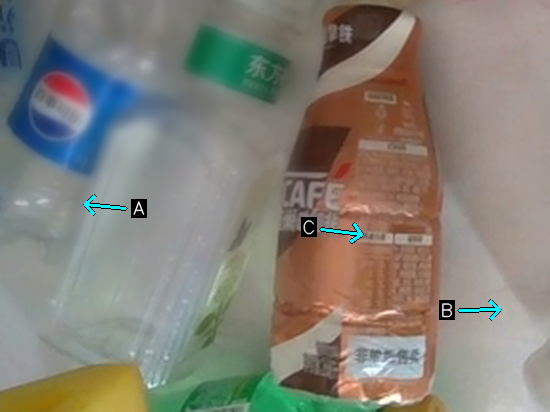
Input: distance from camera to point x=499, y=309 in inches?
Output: 11 inches
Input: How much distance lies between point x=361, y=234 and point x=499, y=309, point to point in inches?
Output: 3 inches
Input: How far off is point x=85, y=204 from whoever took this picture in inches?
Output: 12 inches
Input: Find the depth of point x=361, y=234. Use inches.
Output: 10 inches
